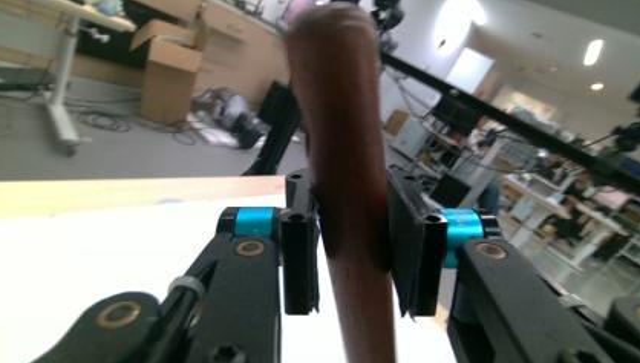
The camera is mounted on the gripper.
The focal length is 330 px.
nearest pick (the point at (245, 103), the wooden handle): The wooden handle.
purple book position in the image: Purple book not visible.
